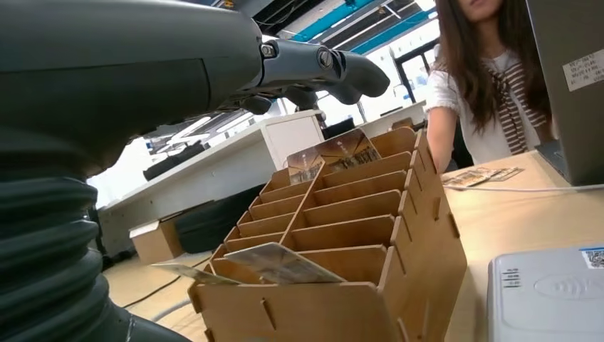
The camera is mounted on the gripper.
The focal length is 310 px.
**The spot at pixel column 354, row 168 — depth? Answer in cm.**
The spot at pixel column 354, row 168 sits about 28.6cm away.

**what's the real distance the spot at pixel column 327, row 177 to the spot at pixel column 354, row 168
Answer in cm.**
My estimate is 3.1cm.

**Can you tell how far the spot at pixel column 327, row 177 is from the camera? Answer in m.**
I'd estimate 0.305m.

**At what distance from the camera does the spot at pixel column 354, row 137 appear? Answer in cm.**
I'd estimate 27.1cm.

